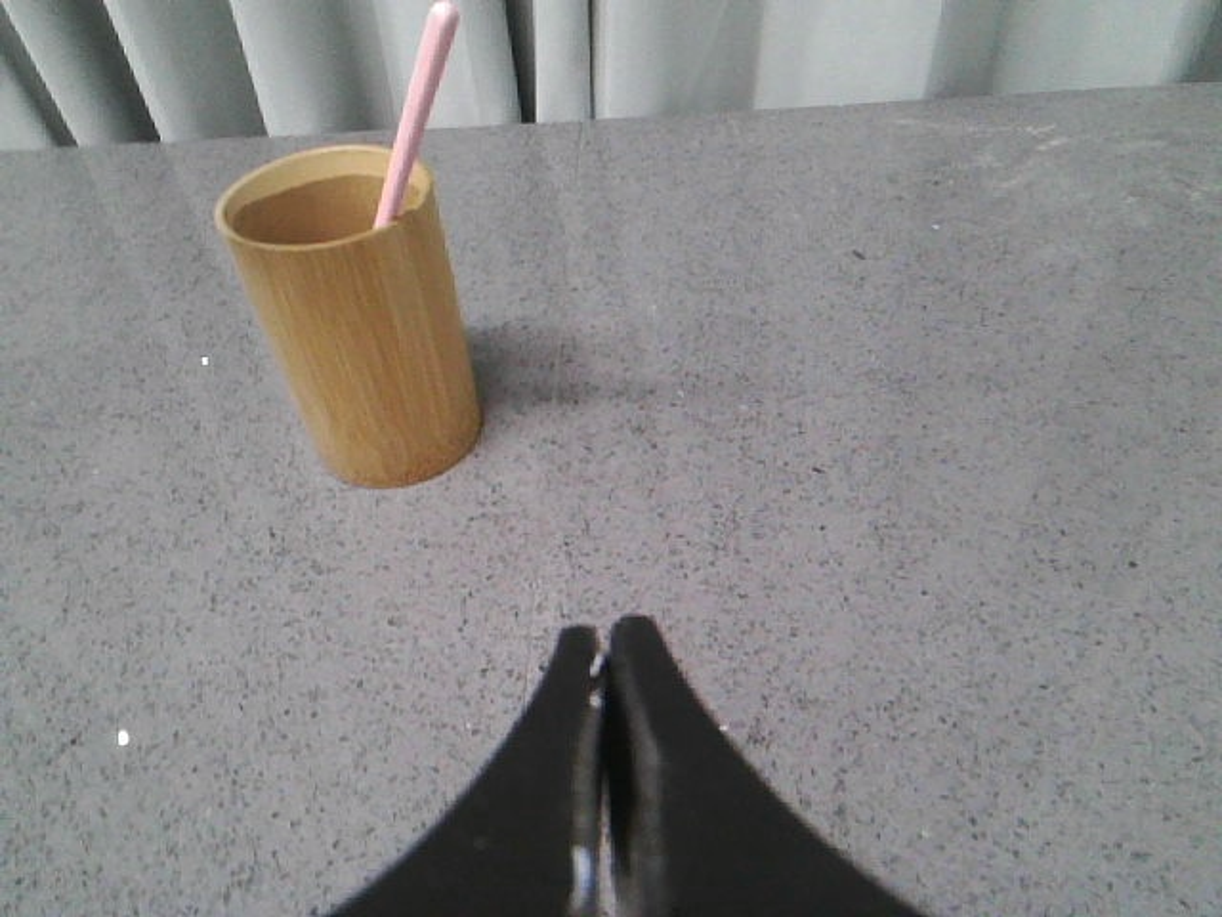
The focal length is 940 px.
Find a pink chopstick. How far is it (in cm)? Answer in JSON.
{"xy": [430, 71], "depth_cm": 29.1}
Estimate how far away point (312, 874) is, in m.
0.305
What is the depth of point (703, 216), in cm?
57.8
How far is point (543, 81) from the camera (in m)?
0.672
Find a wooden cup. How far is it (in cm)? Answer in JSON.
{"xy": [354, 300], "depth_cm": 35.2}
